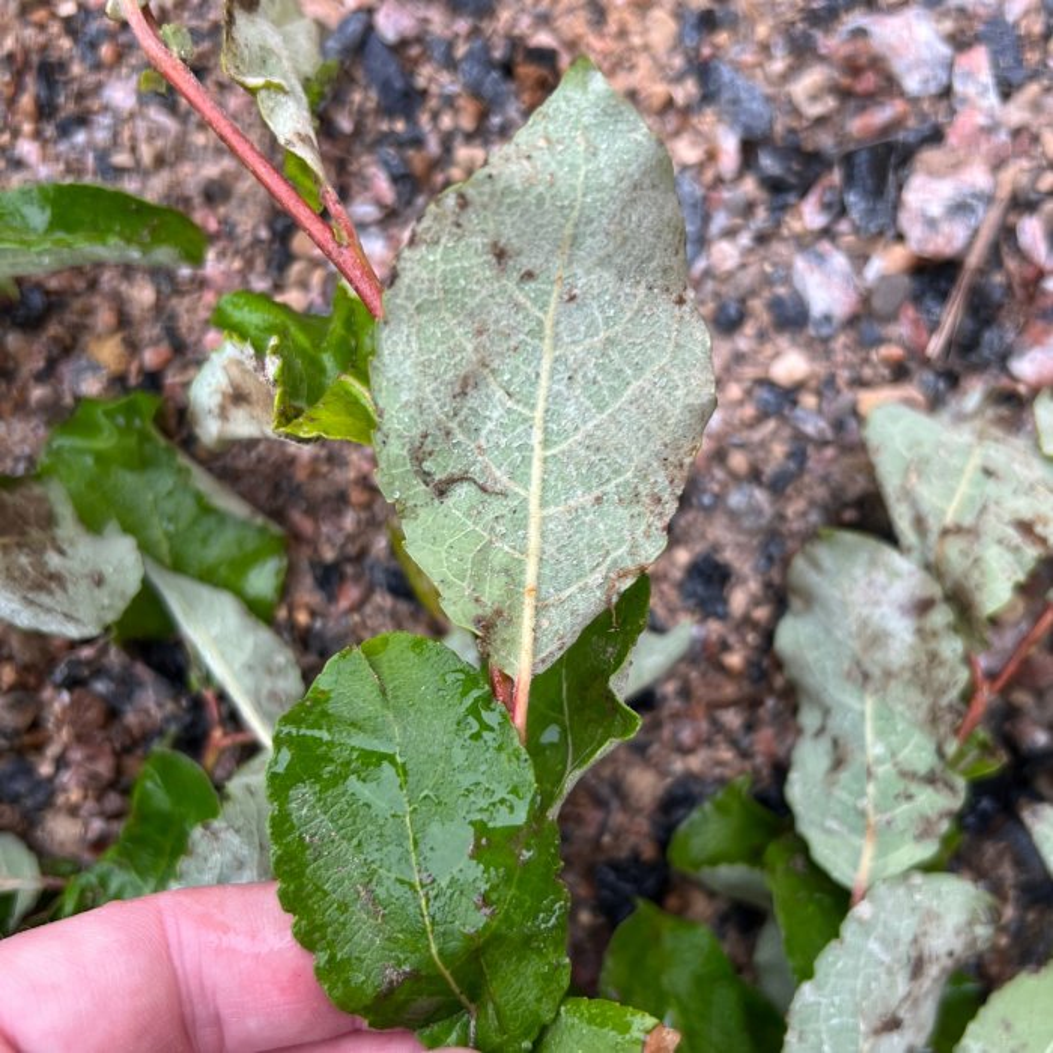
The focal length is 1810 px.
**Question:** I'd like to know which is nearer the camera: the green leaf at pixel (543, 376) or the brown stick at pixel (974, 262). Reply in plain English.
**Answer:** Pretty sure it's the green leaf.

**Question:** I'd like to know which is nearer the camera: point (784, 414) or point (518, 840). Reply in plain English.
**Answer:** Pretty sure it's point (518, 840).

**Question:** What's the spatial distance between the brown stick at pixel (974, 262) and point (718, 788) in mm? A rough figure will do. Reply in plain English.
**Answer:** Around 84 millimetres.

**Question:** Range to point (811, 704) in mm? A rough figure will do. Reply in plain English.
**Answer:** Maybe 255 millimetres.

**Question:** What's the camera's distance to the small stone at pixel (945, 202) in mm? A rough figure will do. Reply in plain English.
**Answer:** It's about 259 millimetres away.

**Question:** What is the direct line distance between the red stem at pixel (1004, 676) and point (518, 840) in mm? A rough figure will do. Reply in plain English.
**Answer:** Close to 84 millimetres.

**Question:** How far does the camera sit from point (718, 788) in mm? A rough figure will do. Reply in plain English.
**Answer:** 262 millimetres.

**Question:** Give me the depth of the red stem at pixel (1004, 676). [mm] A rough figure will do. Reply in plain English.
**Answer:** Roughly 256 millimetres.

